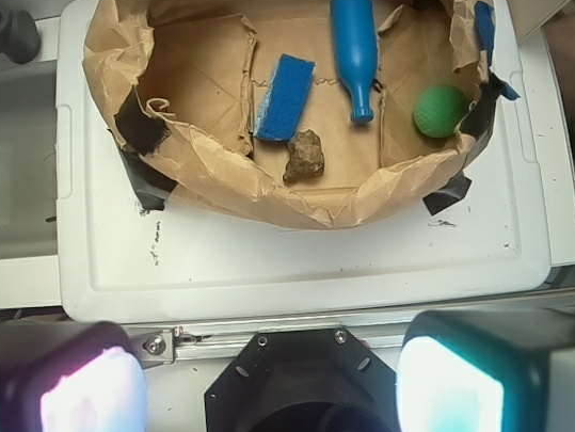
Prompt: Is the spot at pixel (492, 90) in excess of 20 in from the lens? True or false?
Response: False.

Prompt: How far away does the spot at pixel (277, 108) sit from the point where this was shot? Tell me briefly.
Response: 10.5 in from the camera.

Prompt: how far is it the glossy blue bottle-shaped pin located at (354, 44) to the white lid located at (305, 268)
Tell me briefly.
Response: I get 7.0 in.

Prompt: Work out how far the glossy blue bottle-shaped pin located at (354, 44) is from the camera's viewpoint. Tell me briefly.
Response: Maybe 10.7 in.

